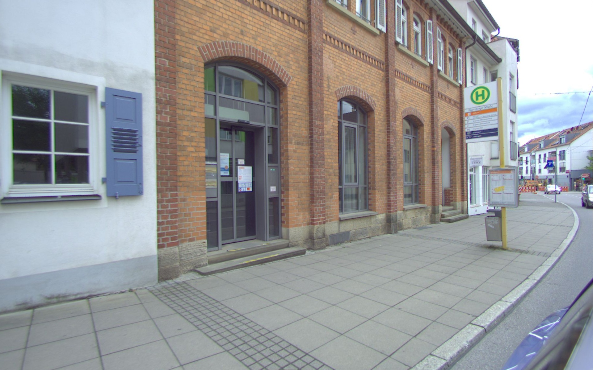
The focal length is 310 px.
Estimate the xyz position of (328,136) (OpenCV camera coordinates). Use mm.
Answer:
(866, -1050, 7368)

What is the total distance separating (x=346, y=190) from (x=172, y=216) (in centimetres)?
545

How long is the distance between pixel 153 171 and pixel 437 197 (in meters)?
10.8

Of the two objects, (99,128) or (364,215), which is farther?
(364,215)

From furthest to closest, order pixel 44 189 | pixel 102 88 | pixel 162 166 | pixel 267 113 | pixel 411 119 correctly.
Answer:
pixel 411 119 > pixel 267 113 > pixel 162 166 > pixel 102 88 > pixel 44 189

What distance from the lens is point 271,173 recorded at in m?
6.40

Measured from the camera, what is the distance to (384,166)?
360 inches

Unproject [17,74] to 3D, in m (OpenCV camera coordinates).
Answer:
(-3.10, -1.16, 3.46)

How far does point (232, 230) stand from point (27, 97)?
14.8ft

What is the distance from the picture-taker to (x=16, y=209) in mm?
3328

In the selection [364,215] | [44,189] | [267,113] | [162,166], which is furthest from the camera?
[364,215]

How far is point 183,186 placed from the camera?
483 cm

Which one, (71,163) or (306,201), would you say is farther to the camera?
(306,201)

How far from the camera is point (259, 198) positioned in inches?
255

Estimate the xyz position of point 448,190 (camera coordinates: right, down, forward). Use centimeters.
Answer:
(709, 37, 1395)

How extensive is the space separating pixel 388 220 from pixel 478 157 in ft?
26.6

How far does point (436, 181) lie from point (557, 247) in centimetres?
477

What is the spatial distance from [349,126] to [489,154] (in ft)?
41.2

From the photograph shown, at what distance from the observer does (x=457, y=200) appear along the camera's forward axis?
45.0 feet

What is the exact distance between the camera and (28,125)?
22.1ft

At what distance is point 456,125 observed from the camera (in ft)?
44.6

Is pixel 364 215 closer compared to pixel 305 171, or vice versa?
pixel 305 171

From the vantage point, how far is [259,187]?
6.46m
